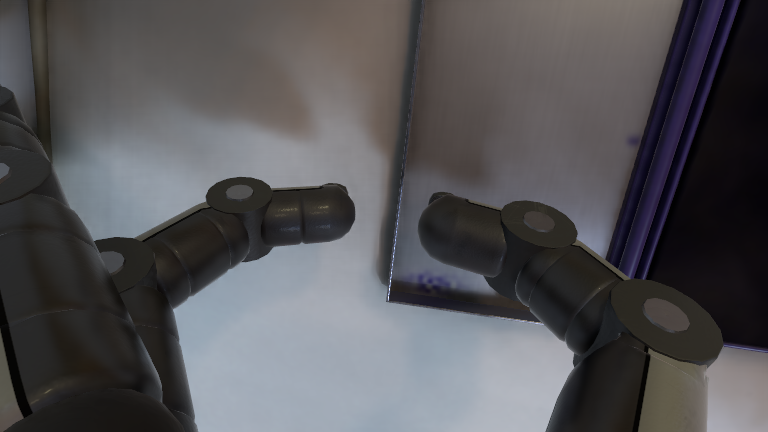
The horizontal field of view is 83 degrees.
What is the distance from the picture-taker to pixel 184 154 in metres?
0.151

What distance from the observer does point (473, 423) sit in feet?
0.574

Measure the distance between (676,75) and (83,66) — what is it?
184mm

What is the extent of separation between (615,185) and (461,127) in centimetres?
5.2

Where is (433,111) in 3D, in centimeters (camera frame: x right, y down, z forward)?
(1.5, -3.3, 13.6)

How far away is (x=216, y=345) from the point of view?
176mm

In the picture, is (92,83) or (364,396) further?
(364,396)

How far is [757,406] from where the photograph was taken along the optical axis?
159 millimetres

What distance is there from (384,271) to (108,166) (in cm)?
10.5

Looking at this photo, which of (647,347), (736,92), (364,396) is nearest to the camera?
(647,347)

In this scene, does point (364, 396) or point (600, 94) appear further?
point (364, 396)

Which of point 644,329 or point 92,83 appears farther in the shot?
point 92,83

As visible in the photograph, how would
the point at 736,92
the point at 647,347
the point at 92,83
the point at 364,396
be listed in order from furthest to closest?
the point at 364,396
the point at 92,83
the point at 736,92
the point at 647,347

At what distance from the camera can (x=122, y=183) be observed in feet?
0.516

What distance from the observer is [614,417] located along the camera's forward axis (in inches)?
2.69

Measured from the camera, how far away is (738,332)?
140mm

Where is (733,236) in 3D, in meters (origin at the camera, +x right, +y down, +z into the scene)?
(0.104, 0.006, 0.130)

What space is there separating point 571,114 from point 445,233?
5.8 centimetres

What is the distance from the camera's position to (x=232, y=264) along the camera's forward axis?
4.14 inches

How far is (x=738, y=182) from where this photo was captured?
0.411ft

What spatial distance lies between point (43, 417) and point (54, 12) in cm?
15.1

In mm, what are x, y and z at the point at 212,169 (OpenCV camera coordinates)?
(-60, -16, 152)

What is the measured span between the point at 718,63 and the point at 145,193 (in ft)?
0.602
